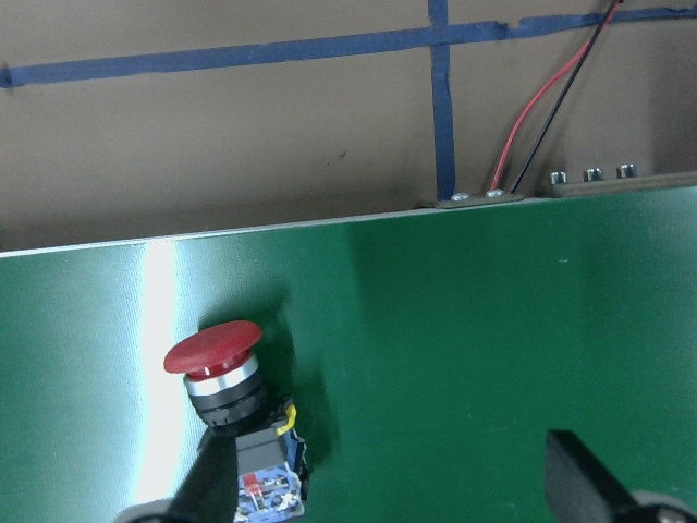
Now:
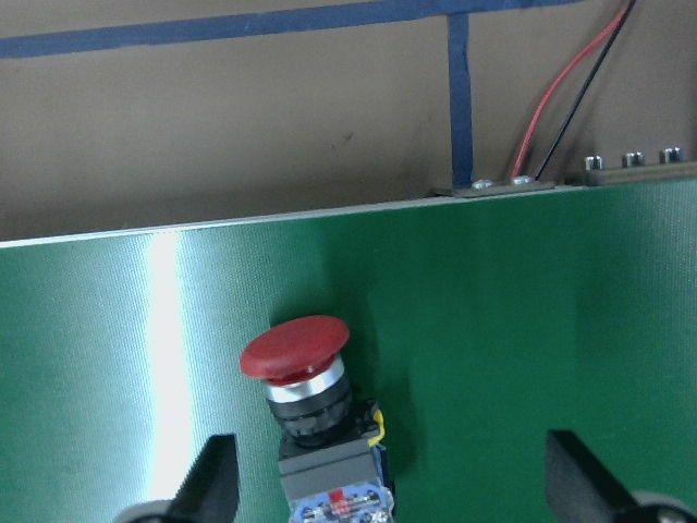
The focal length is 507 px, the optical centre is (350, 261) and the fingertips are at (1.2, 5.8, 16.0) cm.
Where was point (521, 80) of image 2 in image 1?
[497, 103]
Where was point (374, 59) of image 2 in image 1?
[365, 85]
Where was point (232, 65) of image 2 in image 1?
[237, 91]
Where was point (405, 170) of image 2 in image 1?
[394, 185]
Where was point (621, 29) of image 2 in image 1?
[586, 59]
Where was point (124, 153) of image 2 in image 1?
[136, 169]
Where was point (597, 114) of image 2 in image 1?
[567, 135]
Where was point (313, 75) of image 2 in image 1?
[310, 99]
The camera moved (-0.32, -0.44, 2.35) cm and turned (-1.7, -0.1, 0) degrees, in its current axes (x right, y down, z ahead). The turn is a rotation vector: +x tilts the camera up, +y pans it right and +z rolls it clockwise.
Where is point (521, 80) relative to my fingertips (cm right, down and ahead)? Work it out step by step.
In image 1: (497, 103)
Lens distortion: small
Corrected for the turn = (497, 103) rotated by (1.7, 0.1, 0) degrees = (499, 86)
Parallax in x = 499 - 521 = -22 px
Pixels from centre = 499 - 350 = 149 px
Depth = (focal length * move right - pixels from centre * move ahead) / parallax = (507 * (-0.32) - 149 * 2.35) / (-22) = (-162.24 - 350.15) / (-22) = -512.39 / (-22) = 23.3 cm
Right of the camera = (x - centre x) * depth / focal length = (521 - 350) * 23.3 / 507 = 7.9 cm
Down from the camera = (y - centre y) * depth / focal length = (80 - 261) * 23.3 / 507 = -8.3 cm
Offset = (right, down, depth) - fingertips = (7.9, -8.3, 23.3) - (1.2, 5.8, 16.0) = (6.7, -14.1, 7.3) cm
Between the fingers? no
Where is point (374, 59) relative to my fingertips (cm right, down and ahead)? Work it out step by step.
In image 1: (365, 85)
Lens distortion: small
Corrected for the turn = (365, 85) rotated by (1.7, 0.1, 0) degrees = (366, 68)
Parallax in y = 68 - 59 = 9 px, too small to triangulate
Depth ~ 24.4 cm
Right of the camera = (x - centre x) * depth / focal length = (374 - 350) * 24.4 / 507 = 1.2 cm
Down from the camera = (y - centre y) * depth / focal length = (59 - 261) * 24.4 / 507 = -9.7 cm
Offset = (right, down, depth) - fingertips = (1.2, -9.7, 24.4) - (1.2, 5.8, 16.0) = (0.0, -15.5, 8.4) cm
Between the fingers? no
